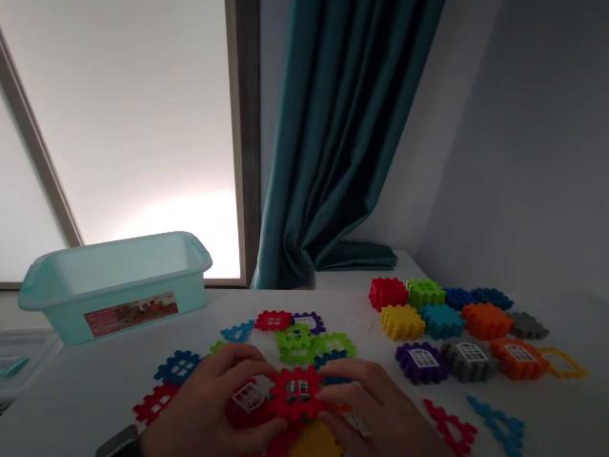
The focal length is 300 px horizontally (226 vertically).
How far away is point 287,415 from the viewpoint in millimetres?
293

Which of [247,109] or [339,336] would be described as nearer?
[339,336]

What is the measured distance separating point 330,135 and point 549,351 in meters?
0.76

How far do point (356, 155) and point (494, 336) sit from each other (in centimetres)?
62.9

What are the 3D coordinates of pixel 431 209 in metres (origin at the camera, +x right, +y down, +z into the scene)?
(0.481, -0.099, 1.156)

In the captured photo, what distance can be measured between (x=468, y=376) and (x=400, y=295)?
0.505 feet

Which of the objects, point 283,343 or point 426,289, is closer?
point 283,343

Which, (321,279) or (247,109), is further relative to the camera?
(321,279)

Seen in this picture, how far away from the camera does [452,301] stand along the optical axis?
549mm

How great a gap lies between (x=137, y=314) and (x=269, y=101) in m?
0.83

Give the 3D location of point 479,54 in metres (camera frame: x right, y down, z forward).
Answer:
(0.513, -0.679, 0.842)

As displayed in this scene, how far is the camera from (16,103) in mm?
892

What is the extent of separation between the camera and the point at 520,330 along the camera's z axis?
50.6 cm

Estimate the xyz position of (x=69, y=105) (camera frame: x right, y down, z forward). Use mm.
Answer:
(-880, -608, 1018)

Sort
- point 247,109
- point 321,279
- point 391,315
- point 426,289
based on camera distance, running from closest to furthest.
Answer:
point 391,315
point 426,289
point 247,109
point 321,279

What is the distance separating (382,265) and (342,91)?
2.547ft

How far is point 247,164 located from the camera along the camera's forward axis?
1.04m

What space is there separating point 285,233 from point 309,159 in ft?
1.19

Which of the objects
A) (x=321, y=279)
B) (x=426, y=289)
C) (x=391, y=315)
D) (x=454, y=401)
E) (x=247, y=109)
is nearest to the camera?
(x=454, y=401)

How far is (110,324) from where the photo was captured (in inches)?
17.41

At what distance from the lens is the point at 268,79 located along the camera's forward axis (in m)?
0.84

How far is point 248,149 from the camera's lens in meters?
1.00

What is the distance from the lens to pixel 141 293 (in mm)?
438
